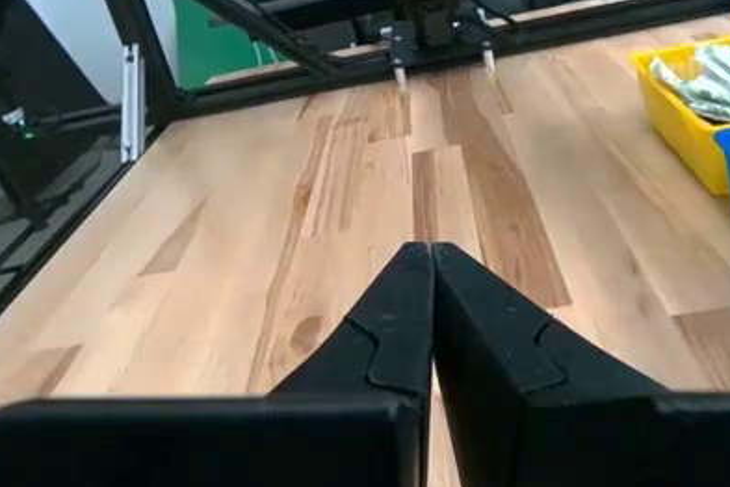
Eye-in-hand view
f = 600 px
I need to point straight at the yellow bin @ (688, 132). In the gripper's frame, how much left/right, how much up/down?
Right 190mm, down 64mm.

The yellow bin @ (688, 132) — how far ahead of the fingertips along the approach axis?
278mm.

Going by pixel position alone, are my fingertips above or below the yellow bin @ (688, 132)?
Below.

